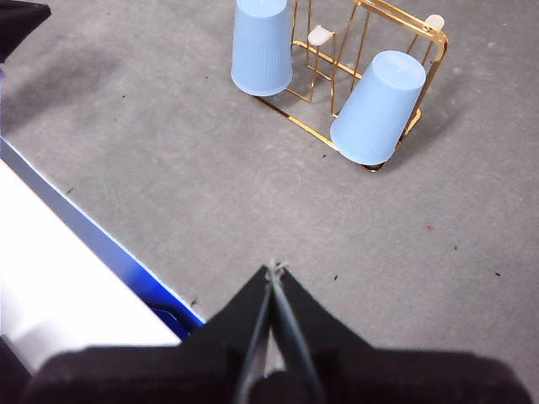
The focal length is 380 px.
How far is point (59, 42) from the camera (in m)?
0.58
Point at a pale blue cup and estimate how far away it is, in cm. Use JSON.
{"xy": [261, 71], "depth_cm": 45.9}
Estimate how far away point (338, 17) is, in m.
0.61
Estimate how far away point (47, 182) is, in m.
0.48
